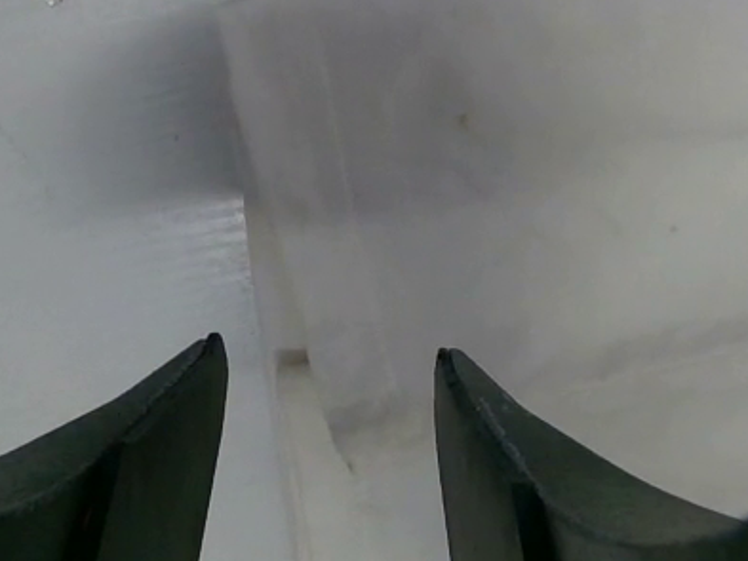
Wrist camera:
In which direction and by how much should the end effector translate sideways to align with the cloth at pixel (659, 183)? Answer: right by 8.2 cm
how much further does the gripper need to advance to be level with the cloth at pixel (659, 183) Answer: approx. 5.9 cm
